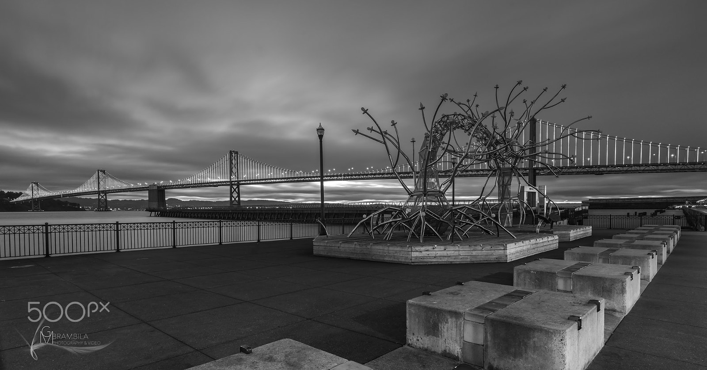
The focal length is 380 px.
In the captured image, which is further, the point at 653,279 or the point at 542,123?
the point at 542,123

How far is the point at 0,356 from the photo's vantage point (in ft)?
15.1

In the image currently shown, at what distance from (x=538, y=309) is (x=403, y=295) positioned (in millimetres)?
3499

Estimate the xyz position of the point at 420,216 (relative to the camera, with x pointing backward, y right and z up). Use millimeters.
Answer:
(-13297, 2340, -1104)

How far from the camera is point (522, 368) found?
3.62m

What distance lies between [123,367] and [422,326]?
3447mm

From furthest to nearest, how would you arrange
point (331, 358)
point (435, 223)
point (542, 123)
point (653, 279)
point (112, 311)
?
point (542, 123)
point (435, 223)
point (653, 279)
point (112, 311)
point (331, 358)

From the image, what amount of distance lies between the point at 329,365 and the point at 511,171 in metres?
18.7

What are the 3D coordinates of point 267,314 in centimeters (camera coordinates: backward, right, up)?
(-623, -142, -213)

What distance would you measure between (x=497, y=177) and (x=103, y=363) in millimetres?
17548

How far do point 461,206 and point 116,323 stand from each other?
1072 cm

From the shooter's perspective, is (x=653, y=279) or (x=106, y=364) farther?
(x=653, y=279)

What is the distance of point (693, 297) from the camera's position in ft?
22.8

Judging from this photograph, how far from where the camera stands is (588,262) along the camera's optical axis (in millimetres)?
8539

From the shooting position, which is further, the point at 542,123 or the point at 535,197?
the point at 542,123

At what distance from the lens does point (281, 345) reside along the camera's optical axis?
11.0 feet

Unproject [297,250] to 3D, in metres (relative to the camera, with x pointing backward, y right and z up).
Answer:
(-15.13, -2.24, -2.64)

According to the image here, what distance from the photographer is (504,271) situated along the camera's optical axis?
1000 centimetres

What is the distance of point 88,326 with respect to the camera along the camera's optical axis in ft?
18.8

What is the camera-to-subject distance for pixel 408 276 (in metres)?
9.38

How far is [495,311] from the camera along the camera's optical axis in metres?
4.04

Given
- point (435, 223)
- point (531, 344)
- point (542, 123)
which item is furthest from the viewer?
point (542, 123)

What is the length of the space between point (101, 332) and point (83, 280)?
15.7ft
